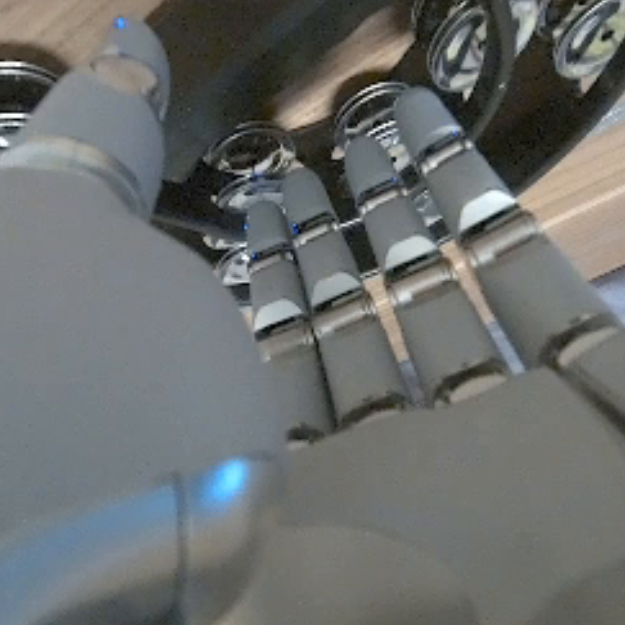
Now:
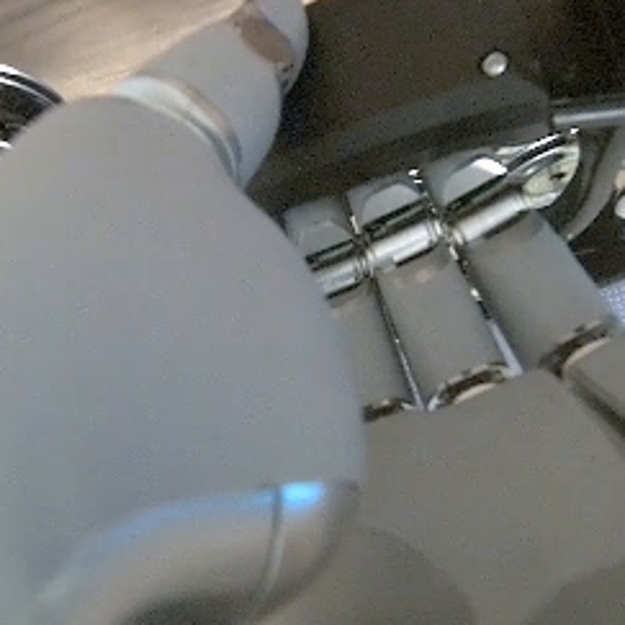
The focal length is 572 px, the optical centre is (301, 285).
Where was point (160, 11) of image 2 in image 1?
hidden
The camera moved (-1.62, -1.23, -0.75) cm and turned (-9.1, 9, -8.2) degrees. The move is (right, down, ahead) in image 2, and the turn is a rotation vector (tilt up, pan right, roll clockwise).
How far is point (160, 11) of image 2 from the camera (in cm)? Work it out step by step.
Match in image 1: hidden, so can't triangulate
Depth ≈ 20.0 cm
